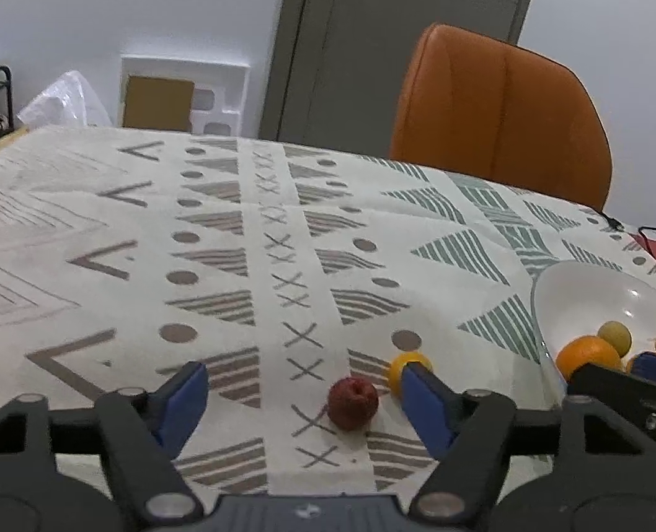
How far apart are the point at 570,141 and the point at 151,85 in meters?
1.32

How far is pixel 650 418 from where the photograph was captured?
0.391ft

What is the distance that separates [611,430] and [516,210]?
417mm

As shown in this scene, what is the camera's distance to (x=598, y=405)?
0.09m

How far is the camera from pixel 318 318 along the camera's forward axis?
0.25 m

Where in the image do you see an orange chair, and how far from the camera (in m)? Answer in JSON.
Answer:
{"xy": [503, 121], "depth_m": 0.754}

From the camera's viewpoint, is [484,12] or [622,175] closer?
[622,175]

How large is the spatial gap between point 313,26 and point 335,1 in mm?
121

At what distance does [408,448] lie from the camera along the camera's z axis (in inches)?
8.03

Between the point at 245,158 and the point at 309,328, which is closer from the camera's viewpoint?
the point at 309,328

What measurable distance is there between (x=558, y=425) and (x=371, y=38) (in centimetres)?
163.5

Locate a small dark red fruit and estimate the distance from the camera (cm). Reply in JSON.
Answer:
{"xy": [351, 402], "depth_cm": 20.1}

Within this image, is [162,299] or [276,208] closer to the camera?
[162,299]

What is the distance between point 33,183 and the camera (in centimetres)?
31.1

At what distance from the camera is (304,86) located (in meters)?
1.56

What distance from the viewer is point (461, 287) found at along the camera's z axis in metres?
0.31

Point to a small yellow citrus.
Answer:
[396, 372]

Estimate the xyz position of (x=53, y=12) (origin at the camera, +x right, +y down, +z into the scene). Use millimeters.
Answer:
(-968, -907, 1241)

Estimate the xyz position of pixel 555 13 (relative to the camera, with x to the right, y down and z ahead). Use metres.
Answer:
(0.804, -0.875, 1.292)

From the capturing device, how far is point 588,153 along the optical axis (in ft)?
2.45
